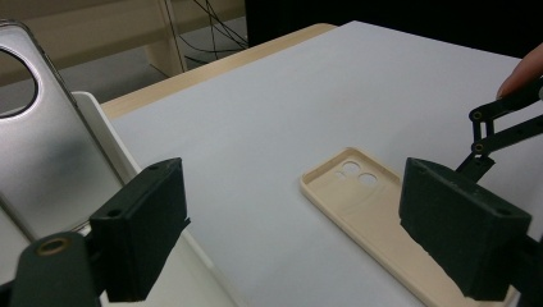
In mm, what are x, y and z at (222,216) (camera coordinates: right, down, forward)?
(-44, 57, 249)

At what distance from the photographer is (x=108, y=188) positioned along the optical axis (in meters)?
0.25

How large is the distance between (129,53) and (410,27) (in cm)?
215.8

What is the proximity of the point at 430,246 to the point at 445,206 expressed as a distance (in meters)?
0.01

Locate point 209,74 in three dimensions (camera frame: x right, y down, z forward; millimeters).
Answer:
(-113, -144, 506)

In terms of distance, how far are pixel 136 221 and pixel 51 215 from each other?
0.712ft

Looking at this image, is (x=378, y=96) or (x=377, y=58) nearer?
(x=378, y=96)

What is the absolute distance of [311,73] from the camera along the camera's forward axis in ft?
1.48

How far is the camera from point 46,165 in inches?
8.47

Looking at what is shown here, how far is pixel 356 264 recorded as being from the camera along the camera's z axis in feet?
0.69

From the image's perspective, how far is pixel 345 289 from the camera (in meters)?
0.20

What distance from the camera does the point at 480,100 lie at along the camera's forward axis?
37.0 centimetres

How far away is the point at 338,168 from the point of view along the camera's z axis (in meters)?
0.29

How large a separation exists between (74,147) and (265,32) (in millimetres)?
1477

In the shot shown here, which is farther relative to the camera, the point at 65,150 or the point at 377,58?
the point at 377,58

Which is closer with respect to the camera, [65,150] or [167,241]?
[167,241]

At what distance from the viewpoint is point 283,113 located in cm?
36.9

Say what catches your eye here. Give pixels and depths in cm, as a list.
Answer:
- case (372, 204): 25.3 cm
- leaning phone (45, 159): 21.4 cm
